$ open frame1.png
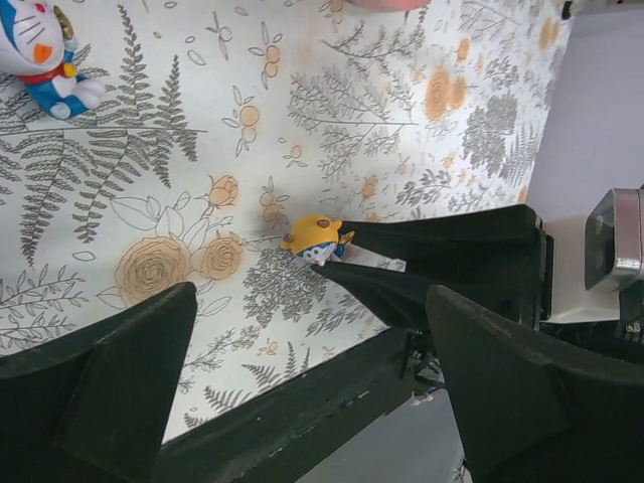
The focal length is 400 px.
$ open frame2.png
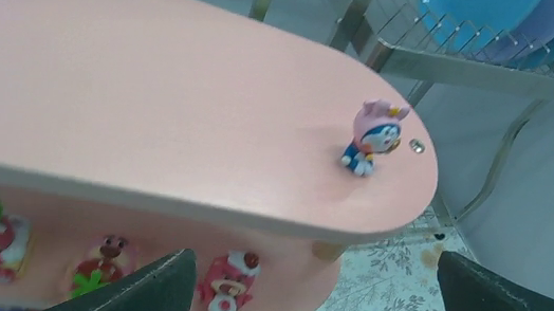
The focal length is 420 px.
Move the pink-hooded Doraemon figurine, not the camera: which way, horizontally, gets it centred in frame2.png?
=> Left.
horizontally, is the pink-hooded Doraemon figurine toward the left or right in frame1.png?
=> Left.
